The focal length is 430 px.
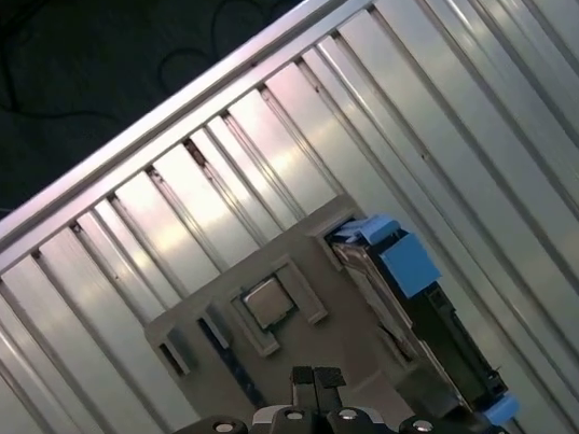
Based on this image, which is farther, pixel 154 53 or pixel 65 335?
pixel 154 53

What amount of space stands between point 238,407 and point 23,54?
126.1 cm

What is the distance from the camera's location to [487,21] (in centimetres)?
38.1

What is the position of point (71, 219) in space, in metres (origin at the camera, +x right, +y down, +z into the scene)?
(-0.186, 0.002, 0.362)

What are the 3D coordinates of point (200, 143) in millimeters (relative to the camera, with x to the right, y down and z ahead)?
(-77, -63, 367)

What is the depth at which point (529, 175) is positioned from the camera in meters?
0.375

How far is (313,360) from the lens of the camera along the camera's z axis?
0.354 m

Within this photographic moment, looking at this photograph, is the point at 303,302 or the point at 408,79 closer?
the point at 303,302

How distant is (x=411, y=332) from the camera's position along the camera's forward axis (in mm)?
217

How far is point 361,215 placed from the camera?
0.363m

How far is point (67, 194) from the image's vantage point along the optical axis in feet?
1.188

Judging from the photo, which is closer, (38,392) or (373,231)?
(373,231)

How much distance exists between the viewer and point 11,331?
0.356 m

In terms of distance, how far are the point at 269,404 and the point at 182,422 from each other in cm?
7.6

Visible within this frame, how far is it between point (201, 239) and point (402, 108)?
0.209 meters

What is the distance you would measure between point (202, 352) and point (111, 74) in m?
1.082

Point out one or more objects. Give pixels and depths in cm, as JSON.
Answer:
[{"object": "processor chip", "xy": [269, 303], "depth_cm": 34.7}]

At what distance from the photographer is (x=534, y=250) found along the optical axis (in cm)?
37.3
